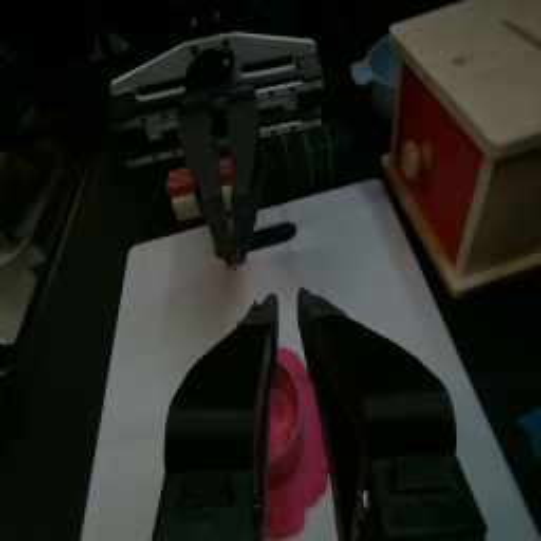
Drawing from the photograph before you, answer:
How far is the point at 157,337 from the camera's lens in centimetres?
28.5

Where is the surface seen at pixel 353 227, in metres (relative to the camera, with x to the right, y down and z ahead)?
(0.079, -0.031, 0.313)

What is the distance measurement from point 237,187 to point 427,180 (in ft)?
0.553

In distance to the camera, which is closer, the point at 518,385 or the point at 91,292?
the point at 518,385

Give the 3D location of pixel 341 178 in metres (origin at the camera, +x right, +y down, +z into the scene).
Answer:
(0.077, -0.075, 0.358)

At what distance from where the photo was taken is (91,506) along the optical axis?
22.1 centimetres

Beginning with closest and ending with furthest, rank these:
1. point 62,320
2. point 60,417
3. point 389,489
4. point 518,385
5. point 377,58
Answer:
point 389,489 < point 518,385 < point 60,417 < point 62,320 < point 377,58

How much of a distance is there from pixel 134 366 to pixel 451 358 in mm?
245

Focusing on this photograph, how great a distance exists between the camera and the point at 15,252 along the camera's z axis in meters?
0.838

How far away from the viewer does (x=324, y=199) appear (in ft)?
1.116

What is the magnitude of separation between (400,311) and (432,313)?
0.076 ft

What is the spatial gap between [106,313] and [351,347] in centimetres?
28.0

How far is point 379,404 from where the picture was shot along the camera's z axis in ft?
0.236

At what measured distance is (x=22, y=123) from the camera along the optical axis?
549 mm

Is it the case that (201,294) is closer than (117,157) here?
Yes

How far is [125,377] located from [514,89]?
1.039 ft

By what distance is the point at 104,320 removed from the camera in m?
0.306

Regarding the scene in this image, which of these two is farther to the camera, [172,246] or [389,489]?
[172,246]

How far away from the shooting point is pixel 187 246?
33.9 cm

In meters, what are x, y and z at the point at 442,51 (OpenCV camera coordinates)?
(0.127, -0.121, 0.241)

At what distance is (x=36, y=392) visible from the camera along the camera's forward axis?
27.6 centimetres

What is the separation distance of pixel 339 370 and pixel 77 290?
32.5 centimetres

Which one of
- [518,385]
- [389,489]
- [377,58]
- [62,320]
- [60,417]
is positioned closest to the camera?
[389,489]
